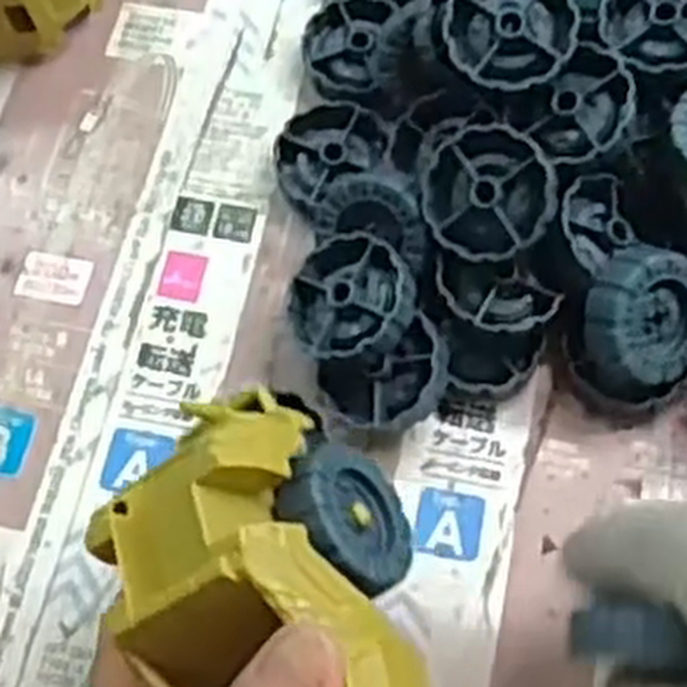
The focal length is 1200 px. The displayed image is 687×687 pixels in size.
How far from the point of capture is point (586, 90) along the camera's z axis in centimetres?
35.8

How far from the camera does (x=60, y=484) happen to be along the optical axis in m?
0.368

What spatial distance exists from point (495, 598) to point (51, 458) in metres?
0.140

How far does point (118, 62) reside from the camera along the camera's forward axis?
0.423 meters

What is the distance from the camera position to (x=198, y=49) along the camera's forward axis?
0.423m

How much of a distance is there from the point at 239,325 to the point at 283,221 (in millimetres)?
38

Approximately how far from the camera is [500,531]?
35.8 centimetres

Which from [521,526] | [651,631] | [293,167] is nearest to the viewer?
[651,631]

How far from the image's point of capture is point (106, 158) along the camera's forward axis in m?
0.409

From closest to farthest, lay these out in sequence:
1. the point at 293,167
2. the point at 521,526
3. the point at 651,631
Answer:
the point at 651,631, the point at 521,526, the point at 293,167

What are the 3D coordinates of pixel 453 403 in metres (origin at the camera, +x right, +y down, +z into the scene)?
(0.034, 0.019, 0.372)

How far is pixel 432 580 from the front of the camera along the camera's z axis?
0.355 metres

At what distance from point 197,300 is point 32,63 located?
0.113m

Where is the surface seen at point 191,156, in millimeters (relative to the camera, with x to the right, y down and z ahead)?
(-52, -64, 408)

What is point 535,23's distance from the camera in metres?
0.355

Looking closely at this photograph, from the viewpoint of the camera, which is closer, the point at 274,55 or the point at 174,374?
the point at 174,374

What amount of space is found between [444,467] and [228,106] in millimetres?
147

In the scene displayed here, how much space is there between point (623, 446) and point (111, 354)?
0.530 feet

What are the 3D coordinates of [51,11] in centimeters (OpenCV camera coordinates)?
(-9.9, -11.2, 40.2)

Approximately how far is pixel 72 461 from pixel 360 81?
6.14 inches

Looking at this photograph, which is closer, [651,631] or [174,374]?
[651,631]

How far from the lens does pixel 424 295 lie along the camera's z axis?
1.190 feet

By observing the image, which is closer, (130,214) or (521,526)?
(521,526)
